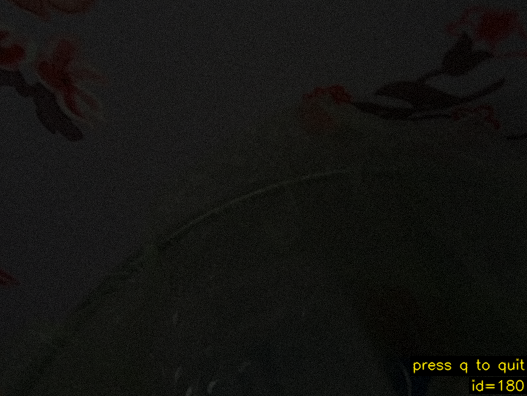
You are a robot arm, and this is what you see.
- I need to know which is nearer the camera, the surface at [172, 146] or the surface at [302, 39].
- The nearer one is the surface at [302, 39].
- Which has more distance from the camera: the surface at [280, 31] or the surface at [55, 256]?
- The surface at [55, 256] is the more distant one.
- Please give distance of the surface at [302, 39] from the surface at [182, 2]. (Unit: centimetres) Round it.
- Roughly 6 centimetres in a straight line.
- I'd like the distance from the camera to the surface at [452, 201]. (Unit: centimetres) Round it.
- That's 20 centimetres.
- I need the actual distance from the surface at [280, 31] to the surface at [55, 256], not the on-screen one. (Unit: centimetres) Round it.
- roughly 32 centimetres
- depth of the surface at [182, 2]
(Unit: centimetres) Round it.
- Looks like 23 centimetres.
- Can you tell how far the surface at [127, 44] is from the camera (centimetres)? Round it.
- Depth: 25 centimetres.
